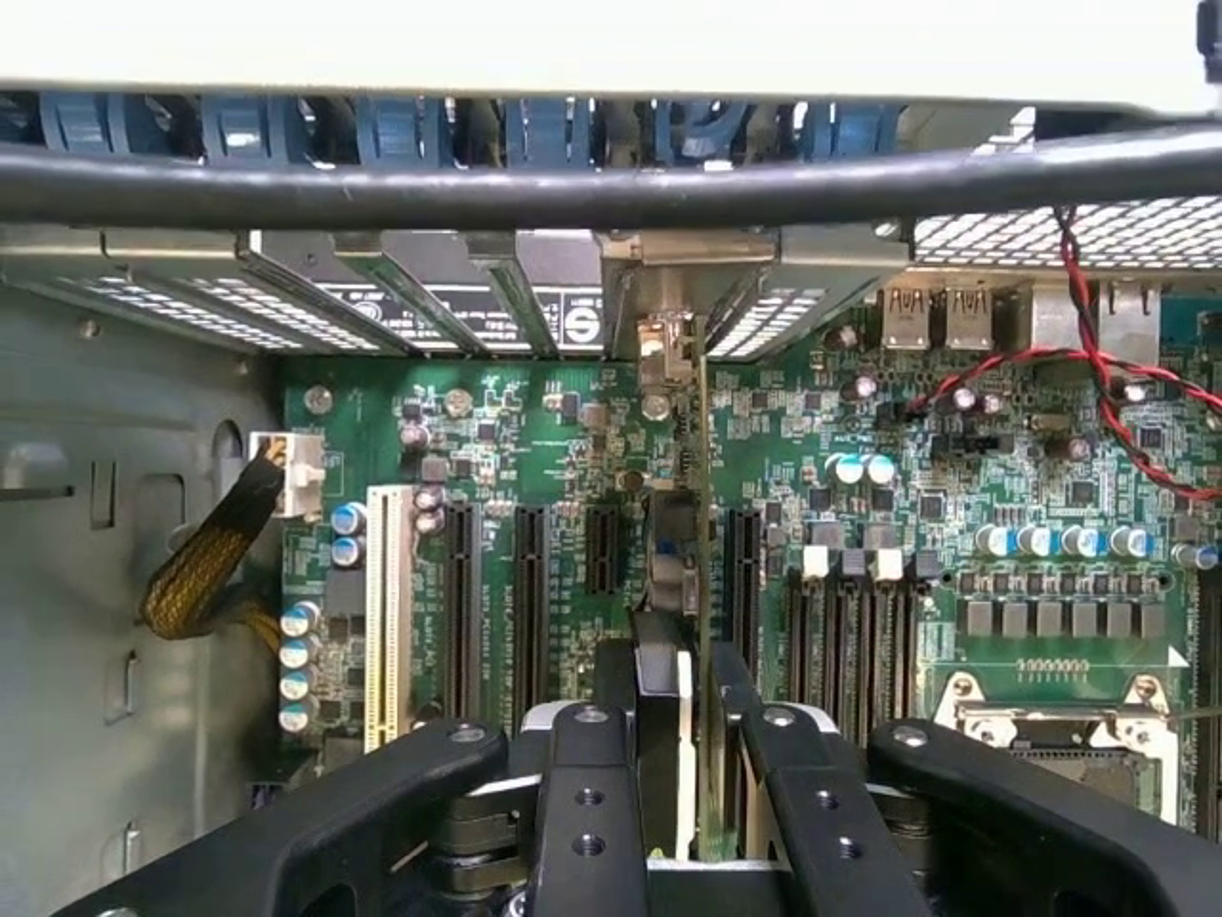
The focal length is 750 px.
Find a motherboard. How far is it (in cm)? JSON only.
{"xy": [969, 564], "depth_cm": 22.4}
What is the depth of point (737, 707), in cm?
11.9
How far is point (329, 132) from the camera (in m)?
0.11
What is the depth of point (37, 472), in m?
0.14
